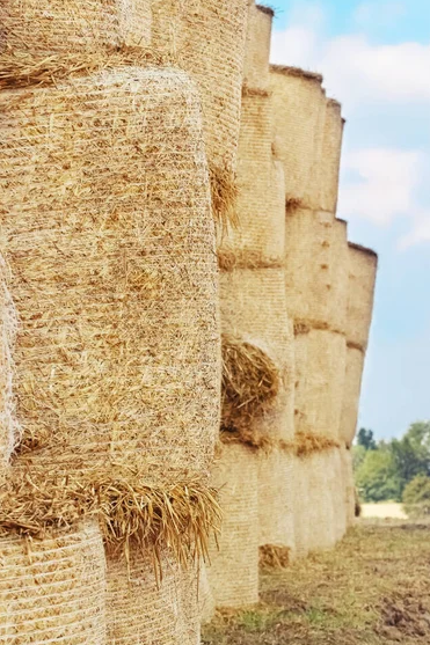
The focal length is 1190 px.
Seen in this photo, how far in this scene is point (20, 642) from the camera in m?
4.11

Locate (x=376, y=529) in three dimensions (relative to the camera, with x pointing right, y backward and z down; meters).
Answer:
(2.72, -20.14, 3.51)

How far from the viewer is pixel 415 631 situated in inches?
391

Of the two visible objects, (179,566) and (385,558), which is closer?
(179,566)

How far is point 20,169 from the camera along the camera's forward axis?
4868mm

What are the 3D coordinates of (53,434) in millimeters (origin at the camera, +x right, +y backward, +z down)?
(-653, -4838, 456)

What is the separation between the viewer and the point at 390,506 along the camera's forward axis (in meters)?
45.1

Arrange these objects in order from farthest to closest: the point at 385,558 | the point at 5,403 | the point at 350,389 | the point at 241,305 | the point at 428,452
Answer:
the point at 428,452, the point at 350,389, the point at 385,558, the point at 241,305, the point at 5,403

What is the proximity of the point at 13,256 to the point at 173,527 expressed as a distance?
1.34 meters

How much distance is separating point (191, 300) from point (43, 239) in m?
0.77

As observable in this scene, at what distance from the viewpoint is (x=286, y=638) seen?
9135 millimetres

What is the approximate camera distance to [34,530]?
166 inches

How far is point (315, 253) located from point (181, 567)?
9879 millimetres

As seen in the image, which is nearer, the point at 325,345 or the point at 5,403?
the point at 5,403

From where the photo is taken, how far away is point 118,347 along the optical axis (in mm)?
4990

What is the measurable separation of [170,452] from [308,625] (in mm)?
4960

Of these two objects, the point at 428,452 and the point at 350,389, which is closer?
the point at 350,389

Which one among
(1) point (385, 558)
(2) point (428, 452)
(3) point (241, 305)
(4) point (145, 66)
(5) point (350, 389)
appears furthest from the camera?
(2) point (428, 452)

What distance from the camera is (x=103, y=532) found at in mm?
4805

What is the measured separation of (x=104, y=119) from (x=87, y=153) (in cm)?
16

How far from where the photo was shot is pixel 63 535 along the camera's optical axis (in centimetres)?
433

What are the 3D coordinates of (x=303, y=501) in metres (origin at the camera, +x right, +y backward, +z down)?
(1.10, -14.92, 2.25)

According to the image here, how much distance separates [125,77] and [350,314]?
587 inches
